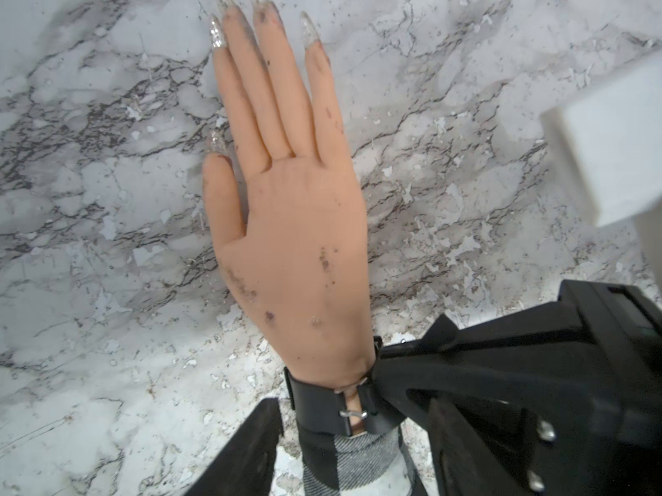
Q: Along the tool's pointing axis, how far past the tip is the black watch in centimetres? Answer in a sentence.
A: The black watch lies ahead of the gripper tips, along the gripper axis, by 2.1 centimeters.
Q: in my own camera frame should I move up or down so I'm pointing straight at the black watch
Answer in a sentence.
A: In the wrist camera image, pointing straight at the black watch requires the gripper to move down.
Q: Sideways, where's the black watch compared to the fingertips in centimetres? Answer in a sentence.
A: Measured sideways from the fingers, the position of the black watch is 1.2 centimeters to the left.
